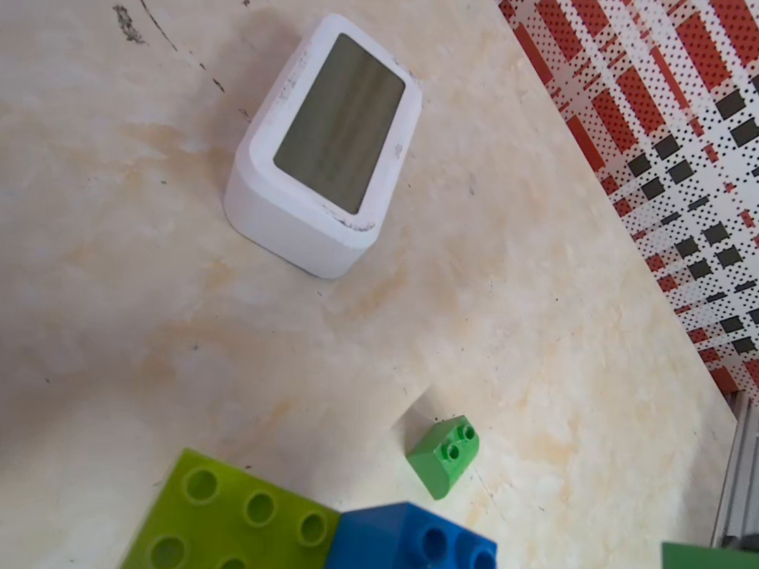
If your eyes travel down the frame, which of the green brick seen at 230,547 or the white clock is the final one they meet?
Options: the green brick | the white clock

the green brick

If the blue brick seen at 416,567 and the white clock were slid sideways until both sat on one line of sight from the camera, which would block the view of the other, the white clock or the blue brick seen at 416,567?
Options: the white clock | the blue brick

the blue brick

If a detector's box slid from the blue brick seen at 416,567 onto the green brick seen at 230,547 by mistake, did it slide right or left?
Options: right | left

left

Standing equally far from each, which of the blue brick seen at 416,567 or the white clock would call for the shorter focal length to fill the shot?
Options: the white clock | the blue brick

the white clock

Treating the image as a 2D array with row 0 at the bottom, is the blue brick seen at 416,567 in a higher-numbered row than the white clock?
Options: no | yes

no

To find the blue brick seen at 416,567 in the image after spotting the green brick seen at 230,547, should I look left or right?
Options: right | left

right

